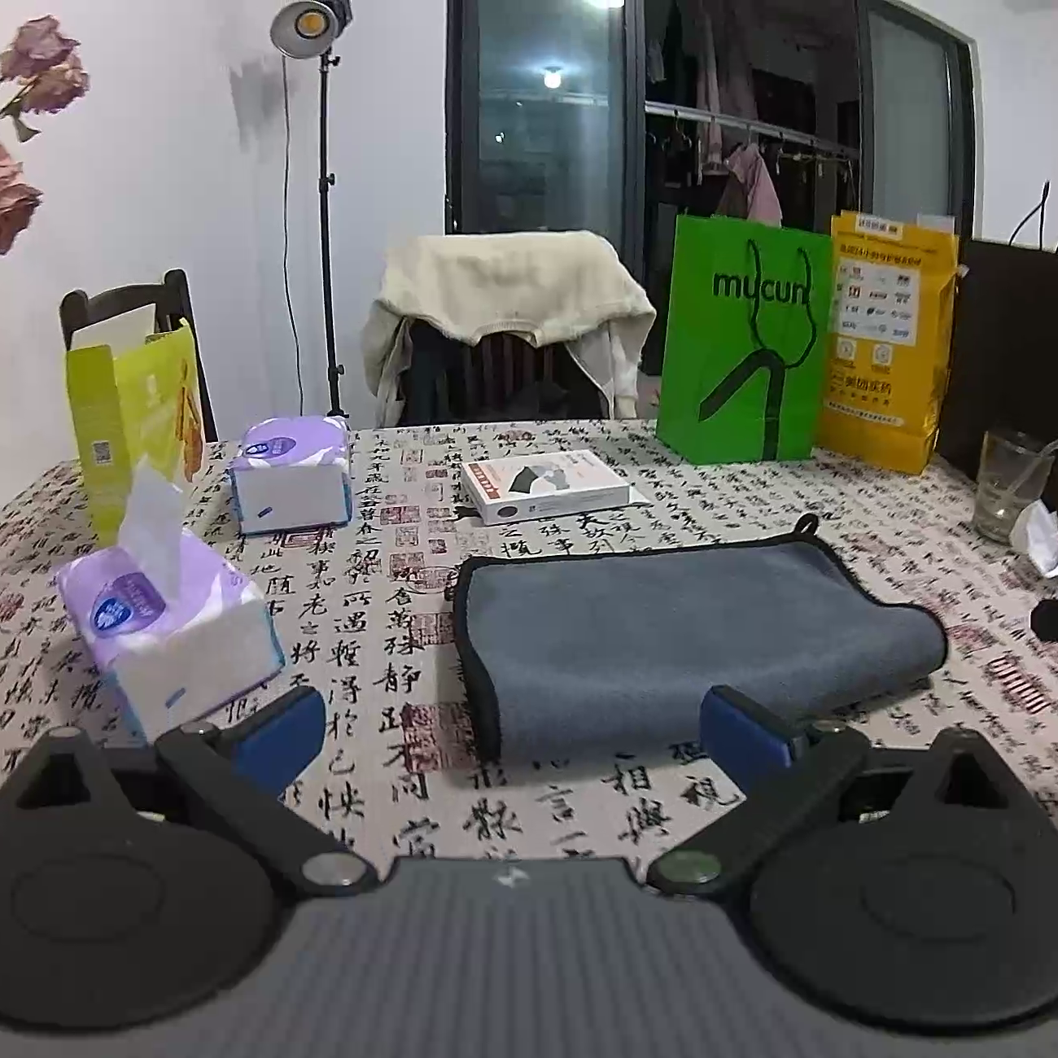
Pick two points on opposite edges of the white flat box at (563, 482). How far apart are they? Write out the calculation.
Physical size ≈ 13.8 cm
Opposite edges: (466, 495), (619, 476)
Apparent size = √((619 − 466)² + (495 − 476)²) = 154 px
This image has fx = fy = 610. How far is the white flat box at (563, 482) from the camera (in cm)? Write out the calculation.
Distance from the camera = focal length × physical size / apparent size = 610 × 13.8 / 154 = 54.7 cm
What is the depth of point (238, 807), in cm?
6.9
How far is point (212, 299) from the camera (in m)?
1.203
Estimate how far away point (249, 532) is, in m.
0.481
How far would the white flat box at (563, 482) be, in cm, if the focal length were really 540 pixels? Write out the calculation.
Distance from the camera = focal length × physical size / apparent size = 540 × 13.8 / 154 = 48.4 cm
